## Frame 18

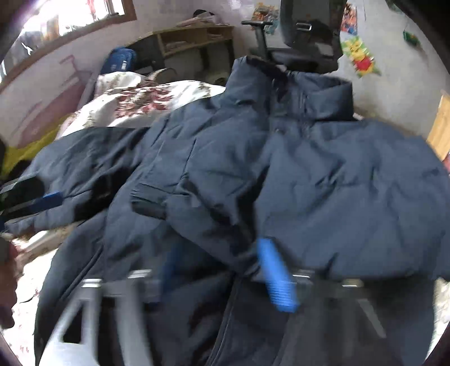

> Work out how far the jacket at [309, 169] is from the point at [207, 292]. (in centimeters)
About 15 cm
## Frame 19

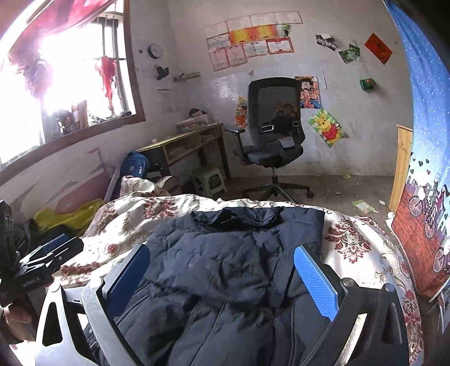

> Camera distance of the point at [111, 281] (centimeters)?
About 7 cm
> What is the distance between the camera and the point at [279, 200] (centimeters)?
About 153 cm
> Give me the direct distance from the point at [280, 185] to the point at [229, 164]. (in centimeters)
About 90 cm
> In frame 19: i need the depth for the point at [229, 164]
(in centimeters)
About 212 cm
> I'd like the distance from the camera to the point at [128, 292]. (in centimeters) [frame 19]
About 7 cm
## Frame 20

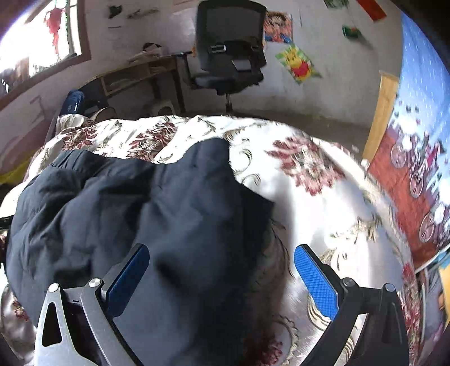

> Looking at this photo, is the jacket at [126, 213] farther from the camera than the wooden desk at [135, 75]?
No
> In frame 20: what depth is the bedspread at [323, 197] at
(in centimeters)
About 19 cm
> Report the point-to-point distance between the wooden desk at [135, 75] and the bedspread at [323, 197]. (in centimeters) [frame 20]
About 135 cm
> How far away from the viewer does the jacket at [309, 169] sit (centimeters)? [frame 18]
About 17 cm
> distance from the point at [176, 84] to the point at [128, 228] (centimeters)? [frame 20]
About 193 cm
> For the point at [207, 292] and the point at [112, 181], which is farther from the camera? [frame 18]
The point at [112, 181]
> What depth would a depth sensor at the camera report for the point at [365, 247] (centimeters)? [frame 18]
About 10 cm
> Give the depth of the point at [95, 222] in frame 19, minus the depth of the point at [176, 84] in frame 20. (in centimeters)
-89 cm
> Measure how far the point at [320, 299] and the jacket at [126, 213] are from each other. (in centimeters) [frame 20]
About 17 cm
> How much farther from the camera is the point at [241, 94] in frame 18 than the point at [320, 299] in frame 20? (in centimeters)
18 cm
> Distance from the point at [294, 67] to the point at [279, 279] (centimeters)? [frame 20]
About 181 cm
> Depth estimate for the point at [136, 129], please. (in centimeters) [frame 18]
About 28 cm
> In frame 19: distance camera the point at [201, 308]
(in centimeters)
About 31 cm
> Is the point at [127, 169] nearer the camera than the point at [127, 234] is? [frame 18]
No
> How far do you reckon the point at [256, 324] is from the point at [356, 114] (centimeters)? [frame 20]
About 213 cm
